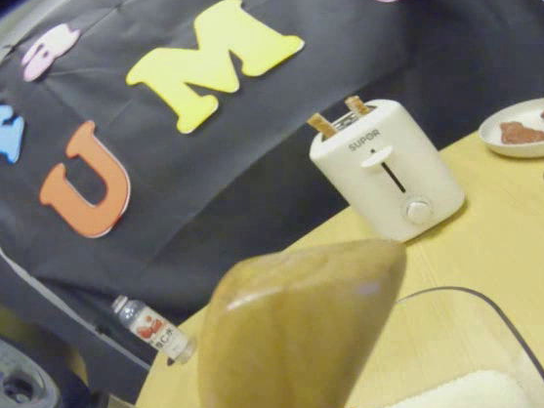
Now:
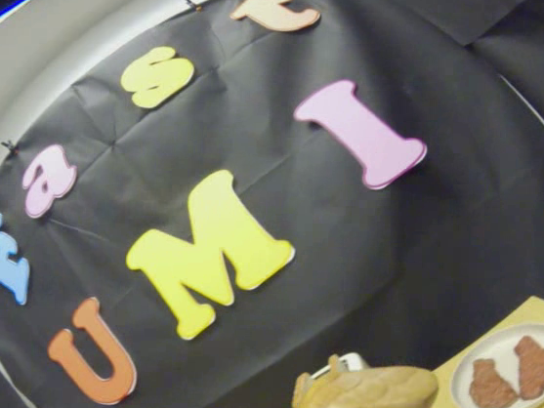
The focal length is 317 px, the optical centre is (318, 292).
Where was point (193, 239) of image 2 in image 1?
[198, 46]
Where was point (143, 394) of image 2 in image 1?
[137, 210]
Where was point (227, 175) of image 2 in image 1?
[235, 0]
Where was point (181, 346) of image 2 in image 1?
[180, 142]
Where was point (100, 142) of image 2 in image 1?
[105, 8]
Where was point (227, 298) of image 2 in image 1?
[231, 85]
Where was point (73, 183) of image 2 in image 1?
[75, 41]
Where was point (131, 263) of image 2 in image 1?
[131, 79]
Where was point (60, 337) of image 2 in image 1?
[52, 175]
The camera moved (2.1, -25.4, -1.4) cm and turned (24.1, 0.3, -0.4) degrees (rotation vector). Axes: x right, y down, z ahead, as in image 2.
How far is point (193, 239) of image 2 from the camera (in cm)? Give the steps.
Match in image 1: (198, 46)
Lens distortion: too large to triangulate
Depth by eye ≈ 69.8 cm
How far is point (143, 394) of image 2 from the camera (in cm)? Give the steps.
Match in image 1: (137, 210)
Lens distortion: too large to triangulate
Depth by eye ≈ 72.0 cm
